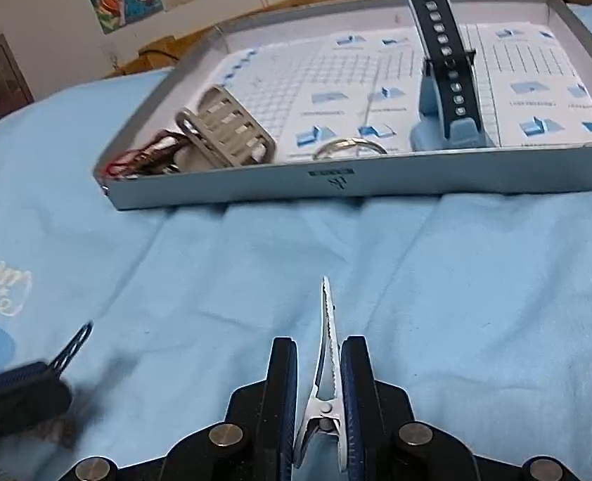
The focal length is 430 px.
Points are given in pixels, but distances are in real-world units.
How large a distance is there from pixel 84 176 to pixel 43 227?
60 millimetres

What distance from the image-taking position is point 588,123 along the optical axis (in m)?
0.216

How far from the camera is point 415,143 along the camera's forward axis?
0.230 meters

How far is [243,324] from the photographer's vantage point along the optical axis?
7.12 inches

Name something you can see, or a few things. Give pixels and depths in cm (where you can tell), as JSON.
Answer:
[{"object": "blue watch strap", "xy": [442, 76], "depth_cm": 17.8}, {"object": "metal ring", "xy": [351, 143]}, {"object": "blue sheet", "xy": [555, 330], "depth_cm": 12.4}, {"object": "white toothed hair clip", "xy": [326, 351]}]

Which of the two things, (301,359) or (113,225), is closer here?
(301,359)

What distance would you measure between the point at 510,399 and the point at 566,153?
0.119m

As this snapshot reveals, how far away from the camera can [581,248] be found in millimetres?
146

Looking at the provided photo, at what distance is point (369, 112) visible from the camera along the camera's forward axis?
283 mm

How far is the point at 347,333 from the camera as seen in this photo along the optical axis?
16.6cm

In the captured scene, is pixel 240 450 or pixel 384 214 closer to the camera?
pixel 240 450

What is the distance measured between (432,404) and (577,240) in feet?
0.304

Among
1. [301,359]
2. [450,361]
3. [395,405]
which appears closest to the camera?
[395,405]

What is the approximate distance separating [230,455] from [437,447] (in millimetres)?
38

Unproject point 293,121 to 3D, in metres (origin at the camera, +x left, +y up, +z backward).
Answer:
(0.002, 0.085, -0.300)

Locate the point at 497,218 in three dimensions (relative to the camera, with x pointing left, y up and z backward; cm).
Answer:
(-9.0, 1.0, -17.9)

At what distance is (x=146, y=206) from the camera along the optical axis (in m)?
0.290

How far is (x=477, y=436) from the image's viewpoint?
10.9 cm
